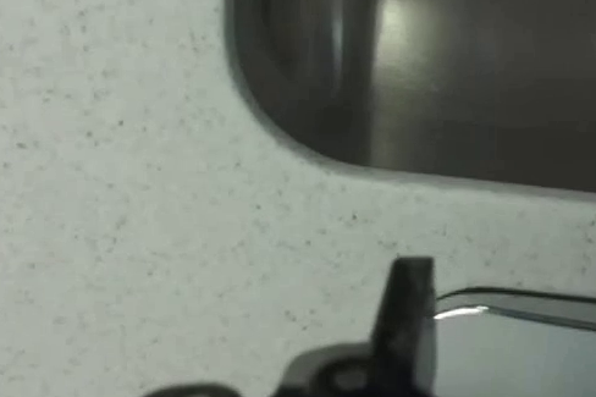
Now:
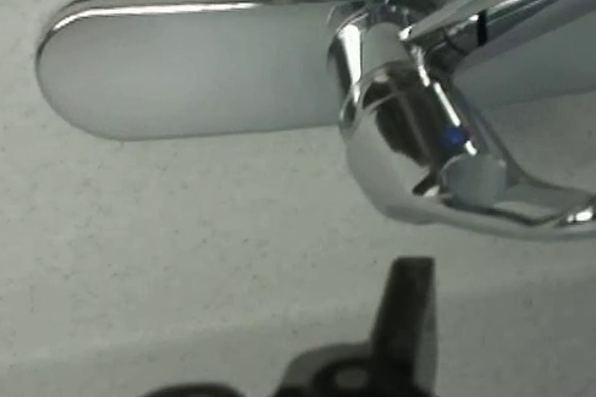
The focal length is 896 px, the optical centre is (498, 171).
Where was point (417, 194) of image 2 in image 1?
out of view
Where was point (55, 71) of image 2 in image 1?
hidden
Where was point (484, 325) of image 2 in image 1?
out of view
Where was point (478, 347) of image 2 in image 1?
out of view
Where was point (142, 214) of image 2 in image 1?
out of view
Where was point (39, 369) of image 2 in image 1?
out of view
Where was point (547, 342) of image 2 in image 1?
out of view
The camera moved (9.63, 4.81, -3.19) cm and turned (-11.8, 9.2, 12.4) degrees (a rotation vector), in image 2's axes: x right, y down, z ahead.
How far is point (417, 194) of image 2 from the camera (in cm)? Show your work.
Match in image 1: out of view, so can't triangulate
Depth by eye ≈ 26.7 cm
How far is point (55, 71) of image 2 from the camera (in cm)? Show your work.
Match in image 1: hidden, so can't triangulate
Depth by eye ≈ 33.2 cm
